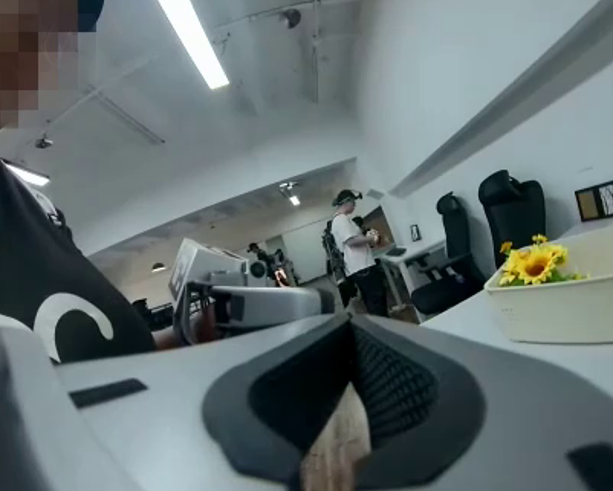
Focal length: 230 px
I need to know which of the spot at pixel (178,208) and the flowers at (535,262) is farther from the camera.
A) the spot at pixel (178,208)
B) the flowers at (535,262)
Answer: A) the spot at pixel (178,208)
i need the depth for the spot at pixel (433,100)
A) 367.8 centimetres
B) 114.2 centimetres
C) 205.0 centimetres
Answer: B) 114.2 centimetres
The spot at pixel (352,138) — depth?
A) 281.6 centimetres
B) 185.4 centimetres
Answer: A) 281.6 centimetres
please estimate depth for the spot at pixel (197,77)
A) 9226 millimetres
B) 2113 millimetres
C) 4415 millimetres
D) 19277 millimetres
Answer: B) 2113 millimetres
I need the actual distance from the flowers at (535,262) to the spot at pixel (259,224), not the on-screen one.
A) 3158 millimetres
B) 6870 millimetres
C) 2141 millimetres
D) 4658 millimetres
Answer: D) 4658 millimetres
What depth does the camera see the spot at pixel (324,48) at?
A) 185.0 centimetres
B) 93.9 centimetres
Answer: A) 185.0 centimetres
